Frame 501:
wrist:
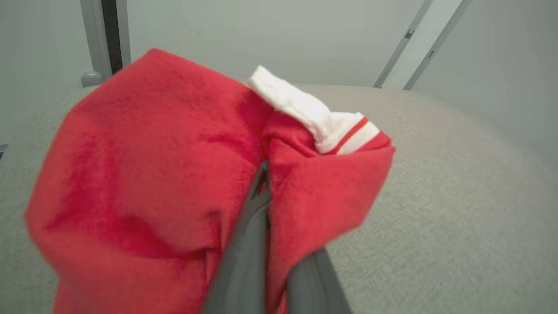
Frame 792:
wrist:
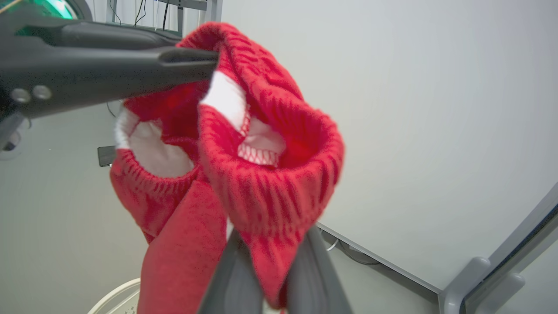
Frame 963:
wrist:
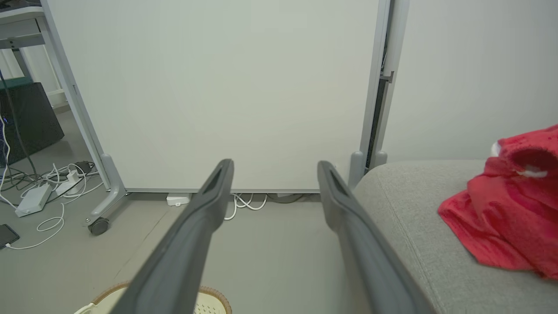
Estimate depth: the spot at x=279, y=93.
approximately 0.660 metres
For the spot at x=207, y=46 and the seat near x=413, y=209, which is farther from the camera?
the spot at x=207, y=46
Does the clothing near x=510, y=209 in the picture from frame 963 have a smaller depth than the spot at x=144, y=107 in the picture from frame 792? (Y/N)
N
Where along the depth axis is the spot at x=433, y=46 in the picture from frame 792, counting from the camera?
approximately 0.442 metres
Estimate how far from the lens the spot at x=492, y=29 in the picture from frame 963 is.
approximately 0.527 metres
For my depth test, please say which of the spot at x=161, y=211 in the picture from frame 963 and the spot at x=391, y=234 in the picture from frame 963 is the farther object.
the spot at x=161, y=211 in the picture from frame 963
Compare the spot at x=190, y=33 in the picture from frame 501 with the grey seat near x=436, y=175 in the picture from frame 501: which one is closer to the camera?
the grey seat near x=436, y=175 in the picture from frame 501
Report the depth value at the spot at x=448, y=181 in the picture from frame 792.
approximately 0.504 metres
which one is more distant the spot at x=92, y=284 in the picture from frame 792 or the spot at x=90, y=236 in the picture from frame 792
the spot at x=90, y=236 in the picture from frame 792
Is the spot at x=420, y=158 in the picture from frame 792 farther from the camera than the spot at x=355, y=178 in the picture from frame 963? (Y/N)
N
